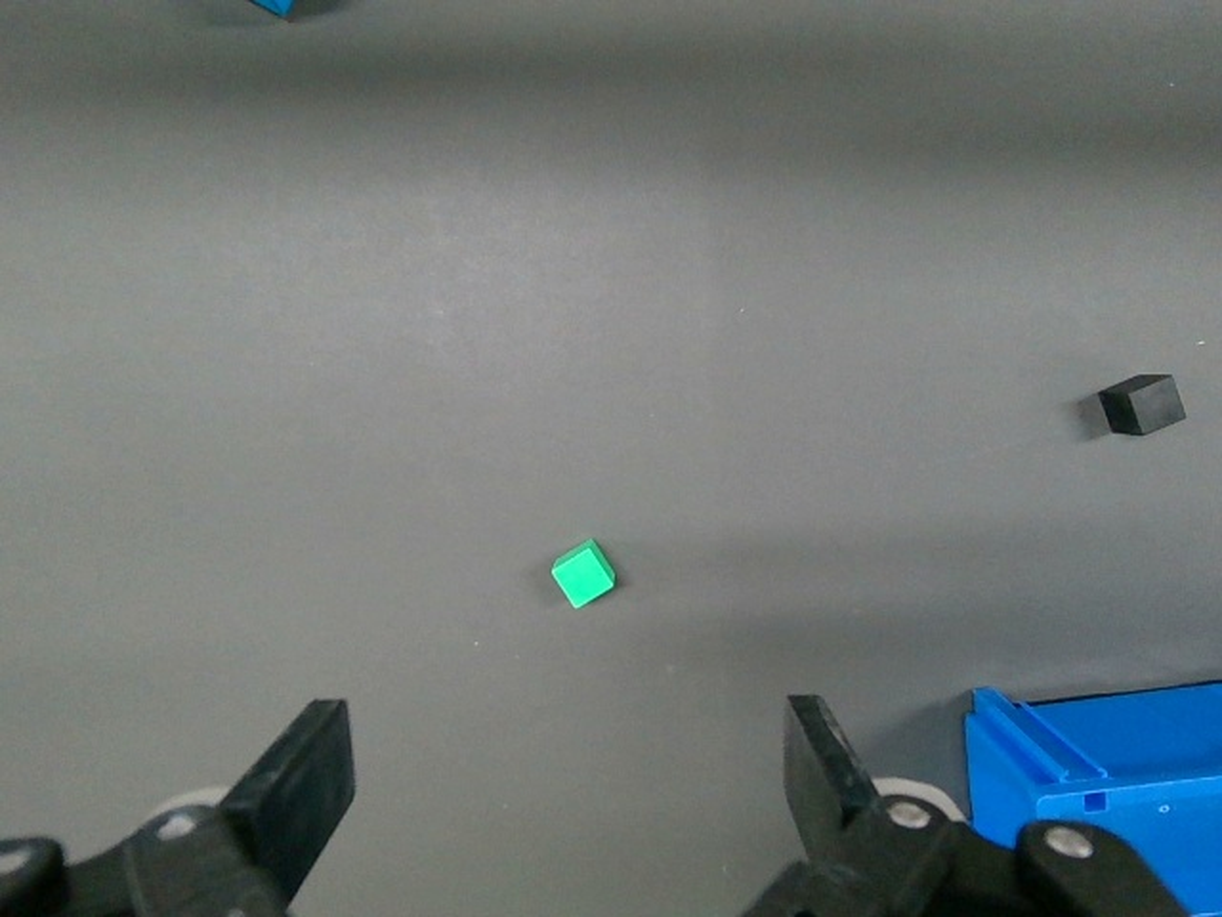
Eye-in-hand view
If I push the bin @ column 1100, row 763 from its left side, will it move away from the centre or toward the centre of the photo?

Away from the centre

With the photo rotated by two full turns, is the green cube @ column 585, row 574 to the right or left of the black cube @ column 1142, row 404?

Left

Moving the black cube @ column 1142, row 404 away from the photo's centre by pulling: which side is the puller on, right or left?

Right

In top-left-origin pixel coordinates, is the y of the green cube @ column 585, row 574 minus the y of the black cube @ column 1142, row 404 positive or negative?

Positive

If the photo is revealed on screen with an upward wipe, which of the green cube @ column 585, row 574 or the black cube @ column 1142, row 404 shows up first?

The green cube

